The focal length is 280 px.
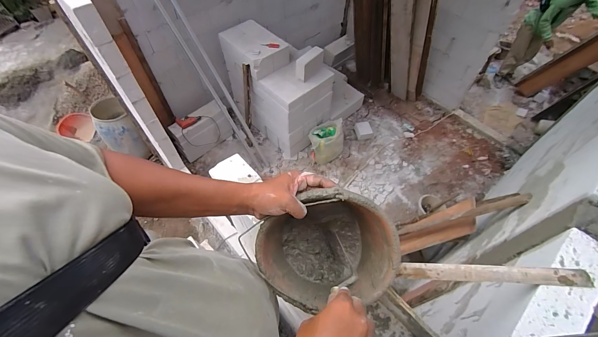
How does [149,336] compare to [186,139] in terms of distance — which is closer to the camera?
[149,336]

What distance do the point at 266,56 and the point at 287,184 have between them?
214.8 centimetres

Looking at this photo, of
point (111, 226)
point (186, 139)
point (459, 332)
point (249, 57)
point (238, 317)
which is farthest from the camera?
point (186, 139)

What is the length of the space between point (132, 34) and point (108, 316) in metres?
2.411

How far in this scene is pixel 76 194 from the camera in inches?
8.89

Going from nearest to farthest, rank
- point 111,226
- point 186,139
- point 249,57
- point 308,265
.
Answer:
1. point 111,226
2. point 308,265
3. point 249,57
4. point 186,139

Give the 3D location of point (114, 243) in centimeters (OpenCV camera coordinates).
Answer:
(-15.8, 6.4, 23.8)

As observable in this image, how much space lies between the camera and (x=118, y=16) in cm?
189.3

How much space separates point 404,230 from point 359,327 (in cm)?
199.7

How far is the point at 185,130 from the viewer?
262.1 centimetres

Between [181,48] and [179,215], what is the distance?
88.97 inches

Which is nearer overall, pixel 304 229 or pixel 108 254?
pixel 108 254

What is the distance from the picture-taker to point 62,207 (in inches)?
8.21

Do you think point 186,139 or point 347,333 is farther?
point 186,139

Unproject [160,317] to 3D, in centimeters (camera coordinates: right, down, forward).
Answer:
(-12.1, 13.1, 24.4)

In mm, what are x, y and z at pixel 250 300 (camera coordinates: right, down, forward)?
(-65, 177, 371)

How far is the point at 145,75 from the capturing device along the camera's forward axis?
233.5 cm

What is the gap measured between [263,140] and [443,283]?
7.004 feet

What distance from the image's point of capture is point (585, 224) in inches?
28.17

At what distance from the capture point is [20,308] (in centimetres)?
15.8

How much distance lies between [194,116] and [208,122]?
0.446 ft

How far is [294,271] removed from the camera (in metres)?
0.570

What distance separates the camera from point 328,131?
2.693 metres
